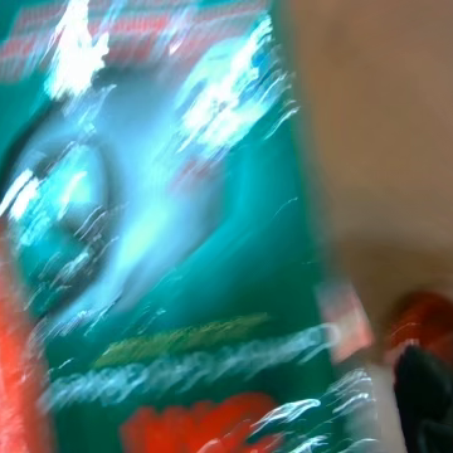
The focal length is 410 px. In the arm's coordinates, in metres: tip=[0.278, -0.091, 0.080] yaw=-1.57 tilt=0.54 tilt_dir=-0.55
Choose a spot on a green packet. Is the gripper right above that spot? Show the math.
Green packet: at (118, 101)
Spot straight below the gripper: (135, 312)
Error right in the picture ≈ -0.008 m
Error up in the picture ≈ 0.081 m
Picture right, in the arm's axes = (cos(yaw), sin(yaw)) = (cos(-1.57), sin(-1.57)) = (0.001, -1.000)
Picture up, in the arm's axes = (-sin(yaw), cos(yaw)) = (1.000, 0.001)
Move = error right × picture right + error up × picture up = -0.008 × (0.001, -1.000) + 0.081 × (1.000, 0.001) = (0.081, 0.008) m
New position = tip + move = (0.278, -0.091) + (0.081, 0.008) = (0.359, -0.083) m
Distance to move = √(0.081² + 0.008²) = 0.081 m
Lined up (within 0.02 m)? 0.081 ≥ 0.02, so no
